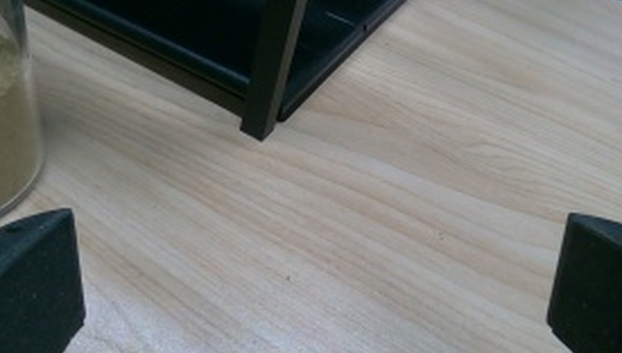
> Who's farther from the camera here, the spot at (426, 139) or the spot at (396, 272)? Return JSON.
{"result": "spot at (426, 139)"}
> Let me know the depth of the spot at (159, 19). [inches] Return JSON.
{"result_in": 4.7}
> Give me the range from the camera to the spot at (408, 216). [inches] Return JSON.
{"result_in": 4.0}
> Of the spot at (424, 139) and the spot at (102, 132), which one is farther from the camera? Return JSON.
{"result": "spot at (424, 139)"}
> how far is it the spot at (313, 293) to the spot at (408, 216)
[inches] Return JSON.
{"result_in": 1.2}
